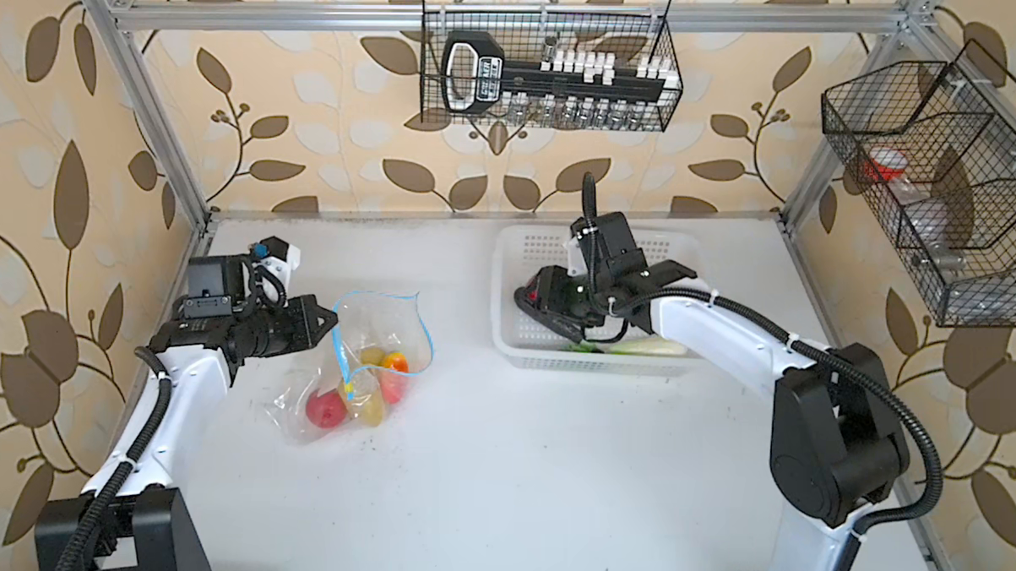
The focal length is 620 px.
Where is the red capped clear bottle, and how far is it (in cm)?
(886, 165), 82.1 cm
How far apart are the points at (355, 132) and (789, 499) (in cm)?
86.9
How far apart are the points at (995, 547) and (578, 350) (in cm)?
57.7
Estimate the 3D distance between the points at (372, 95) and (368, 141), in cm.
10.9
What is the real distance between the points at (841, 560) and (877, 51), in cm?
79.8
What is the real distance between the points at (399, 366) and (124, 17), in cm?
66.5
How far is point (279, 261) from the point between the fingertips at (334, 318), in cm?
12.2
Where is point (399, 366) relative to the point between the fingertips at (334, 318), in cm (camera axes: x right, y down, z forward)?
8.1, 7.7, 8.3
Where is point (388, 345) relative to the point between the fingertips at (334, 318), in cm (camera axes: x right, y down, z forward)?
6.0, 5.0, 13.3
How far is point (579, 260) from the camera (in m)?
0.763
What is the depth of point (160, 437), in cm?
48.8
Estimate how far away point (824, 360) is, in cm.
52.5
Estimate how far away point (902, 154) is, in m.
0.885
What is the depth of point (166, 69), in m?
1.021
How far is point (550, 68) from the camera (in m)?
0.836
